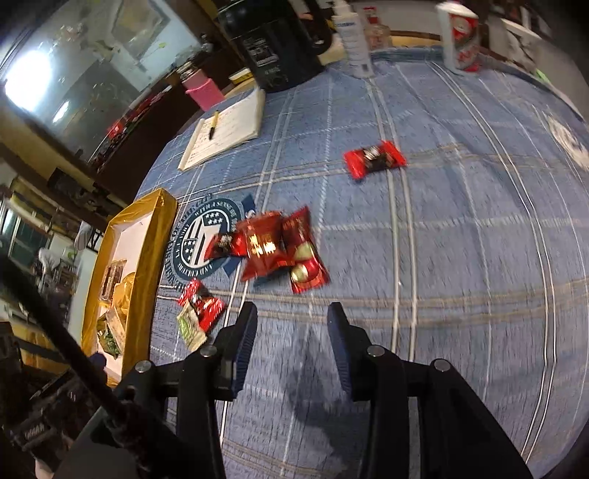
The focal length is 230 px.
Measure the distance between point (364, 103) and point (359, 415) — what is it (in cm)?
37.0

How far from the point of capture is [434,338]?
134 mm

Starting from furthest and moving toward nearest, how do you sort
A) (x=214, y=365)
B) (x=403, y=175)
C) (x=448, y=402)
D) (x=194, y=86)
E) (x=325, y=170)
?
1. (x=194, y=86)
2. (x=325, y=170)
3. (x=403, y=175)
4. (x=214, y=365)
5. (x=448, y=402)

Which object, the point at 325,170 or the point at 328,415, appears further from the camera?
the point at 325,170

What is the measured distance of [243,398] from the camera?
0.559 ft

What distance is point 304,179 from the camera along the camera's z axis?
0.248m

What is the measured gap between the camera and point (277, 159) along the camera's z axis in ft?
0.933

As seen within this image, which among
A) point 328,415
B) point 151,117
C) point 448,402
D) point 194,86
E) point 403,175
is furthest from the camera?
point 151,117

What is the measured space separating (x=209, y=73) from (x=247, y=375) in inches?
64.92

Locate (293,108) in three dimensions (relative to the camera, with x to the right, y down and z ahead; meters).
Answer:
(0.003, -0.237, 0.332)

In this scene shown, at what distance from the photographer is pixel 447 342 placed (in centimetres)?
12.9

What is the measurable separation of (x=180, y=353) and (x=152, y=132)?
4.473 feet

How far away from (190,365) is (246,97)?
21.85 inches

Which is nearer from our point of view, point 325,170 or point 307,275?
point 307,275

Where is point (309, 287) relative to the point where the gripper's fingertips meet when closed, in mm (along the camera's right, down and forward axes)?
(14, -4, 61)

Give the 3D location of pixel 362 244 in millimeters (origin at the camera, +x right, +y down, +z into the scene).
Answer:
(60, -4, 190)

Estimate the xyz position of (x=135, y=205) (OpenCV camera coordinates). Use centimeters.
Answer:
(-29.7, -8.2, 35.1)

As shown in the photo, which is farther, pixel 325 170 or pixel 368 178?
pixel 325 170

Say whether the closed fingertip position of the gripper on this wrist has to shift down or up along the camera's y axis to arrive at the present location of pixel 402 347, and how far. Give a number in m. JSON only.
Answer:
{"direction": "down", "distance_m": 0.036}

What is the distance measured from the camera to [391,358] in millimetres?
71

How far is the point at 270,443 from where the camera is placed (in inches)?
5.60

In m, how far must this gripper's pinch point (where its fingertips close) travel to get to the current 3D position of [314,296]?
0.061

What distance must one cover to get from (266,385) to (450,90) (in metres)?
0.458

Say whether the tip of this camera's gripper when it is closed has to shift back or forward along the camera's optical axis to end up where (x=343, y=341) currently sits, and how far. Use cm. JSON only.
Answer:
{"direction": "back", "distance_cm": 4.3}

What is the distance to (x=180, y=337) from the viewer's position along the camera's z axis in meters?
0.226

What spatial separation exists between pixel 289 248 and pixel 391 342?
4.66 inches

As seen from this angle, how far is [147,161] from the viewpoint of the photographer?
1.104 meters
